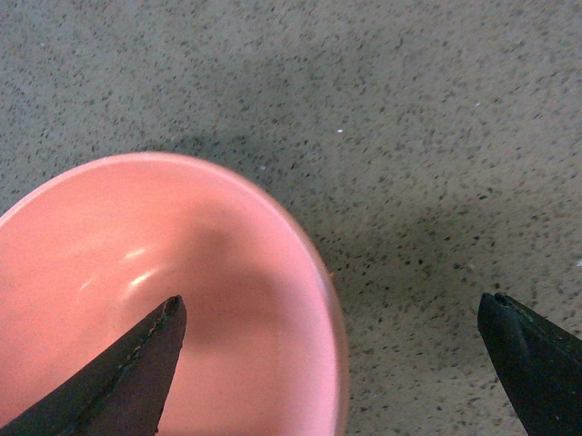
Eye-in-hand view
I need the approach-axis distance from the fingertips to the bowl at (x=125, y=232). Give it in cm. Roughly 4.6 centimeters.
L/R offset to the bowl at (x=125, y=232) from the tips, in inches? Best guess: 2.9 inches to the left.
